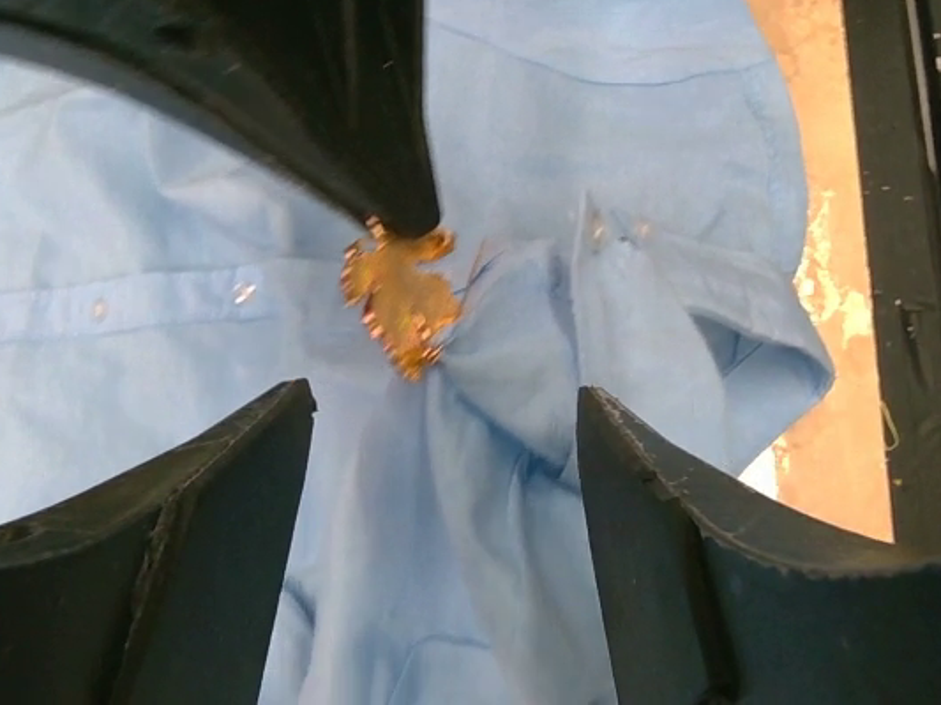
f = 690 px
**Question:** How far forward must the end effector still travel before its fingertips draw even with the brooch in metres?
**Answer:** 0.026 meters in the pointing direction.

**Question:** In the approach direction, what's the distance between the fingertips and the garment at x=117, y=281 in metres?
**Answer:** It's 0.169 meters.

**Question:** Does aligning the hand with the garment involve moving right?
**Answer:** No.

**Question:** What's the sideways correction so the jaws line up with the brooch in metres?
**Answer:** Roughly 0.008 meters to the left.

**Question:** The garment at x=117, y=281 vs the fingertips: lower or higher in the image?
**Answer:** In the image, the garment at x=117, y=281 appears higher than the fingertips.

